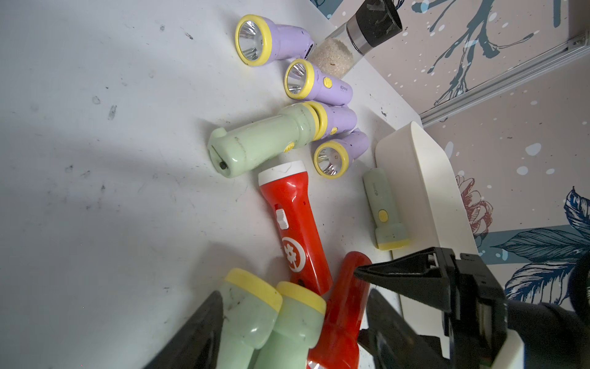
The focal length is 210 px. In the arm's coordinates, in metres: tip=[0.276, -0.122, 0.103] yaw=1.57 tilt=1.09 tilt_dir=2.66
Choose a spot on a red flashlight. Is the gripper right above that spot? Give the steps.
Red flashlight: pixel (283, 180)
Spot straight below the gripper: (238, 293)
Offset right in the image ≈ 0.032 m
Offset up in the image ≈ 0.082 m
Image right, in the arm's axes = (cos(yaw), sin(yaw)) = (cos(1.57), sin(1.57)) = (0.001, 1.000)
Image up, in the arm's axes = (-sin(yaw), cos(yaw)) = (-1.000, 0.001)
Move = offset right × image right + offset up × image up = 0.032 × (0.001, 1.000) + 0.082 × (-1.000, 0.001) = (-0.082, 0.032) m
Goal = tip + move = (0.276, -0.122) + (-0.082, 0.032) = (0.194, -0.090) m
Distance to move = √((-0.082)² + 0.032²) = 0.088 m
Lined up (within 0.02 m)? 0.088 ≥ 0.02, so no
